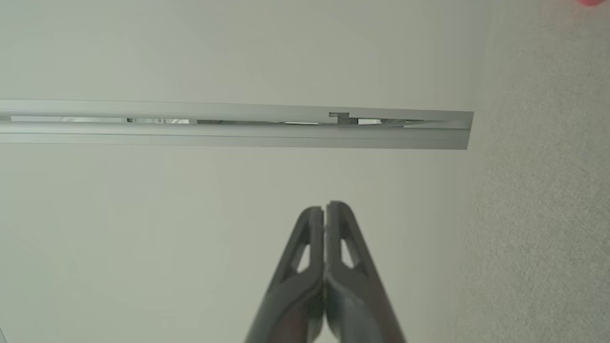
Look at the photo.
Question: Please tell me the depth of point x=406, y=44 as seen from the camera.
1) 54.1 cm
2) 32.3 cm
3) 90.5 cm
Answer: 1)

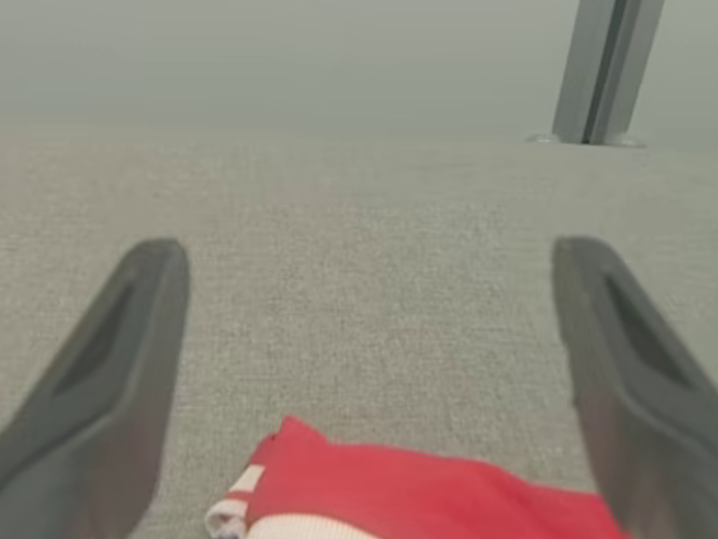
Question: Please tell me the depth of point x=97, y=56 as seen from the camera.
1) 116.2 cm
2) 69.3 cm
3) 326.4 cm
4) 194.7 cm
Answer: 2)

